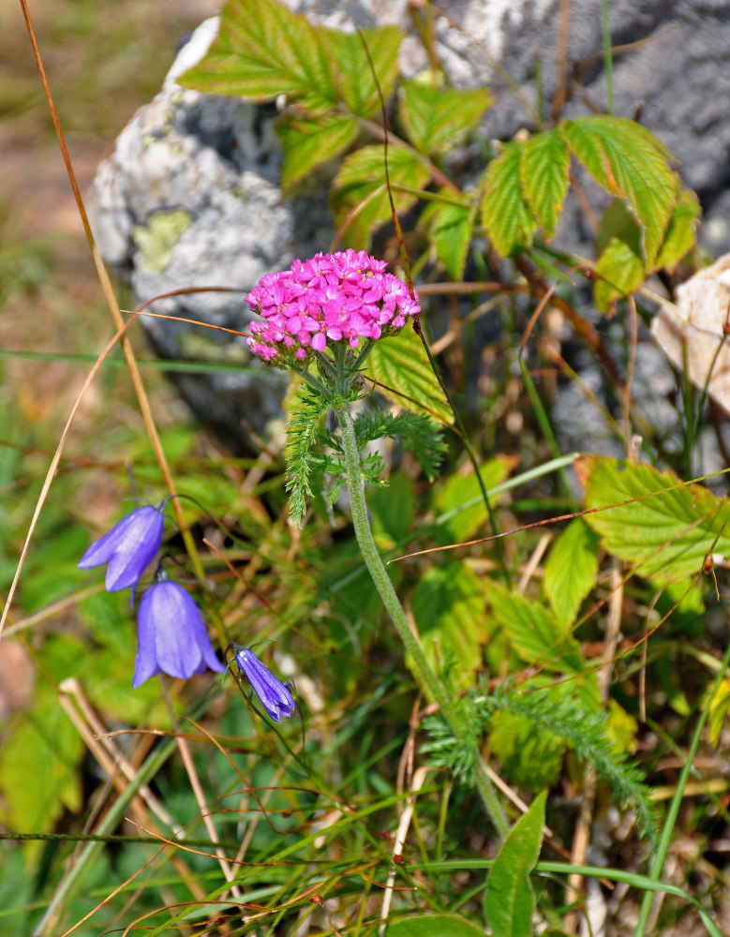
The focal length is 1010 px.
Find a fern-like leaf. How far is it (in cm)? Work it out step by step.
Position in the image: (553, 723)
Edge pixels: (425, 720), (641, 772)
Span in the image = sqrt((641 - 425)^2 + (772 - 720)^2) = 222 px
True span ≈ 5.9 cm
Distance from the camera = focal length * true span / span in the image = 1010 * 5.9 / 222 = 26.8 cm
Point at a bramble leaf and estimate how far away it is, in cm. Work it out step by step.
Position in the image: (629, 171)
Edge pixels: (589, 116), (666, 227)
Span in the image = sqrt((666 - 589)^2 + (227 - 116)^2) = 135 px
True span ≈ 3.8 cm
Distance from the camera = focal length * true span / span in the image = 1010 * 3.8 / 135 = 28.4 cm
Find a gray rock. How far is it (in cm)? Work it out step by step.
Position in the image: (205, 237)
Edge pixels: (183, 50), (235, 451)
Span in the image = sqrt((235 - 183)^2 + (451 - 50)^2) = 404 px
True span ≈ 14.9 cm
Distance from the camera = focal length * true span / span in the image = 1010 * 14.9 / 404 = 37.2 cm
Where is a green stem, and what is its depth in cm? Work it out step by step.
Position in the image: (398, 610)
Edge pixels: (335, 408), (499, 835)
Span in the image = sqrt((499 - 335)^2 + (835 - 408)^2) = 457 px
True span ≈ 11.1 cm
Distance from the camera = focal length * true span / span in the image = 1010 * 11.1 / 457 = 24.5 cm
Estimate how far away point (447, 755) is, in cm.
26.6
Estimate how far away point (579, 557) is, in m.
0.31
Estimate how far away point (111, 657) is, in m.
0.38
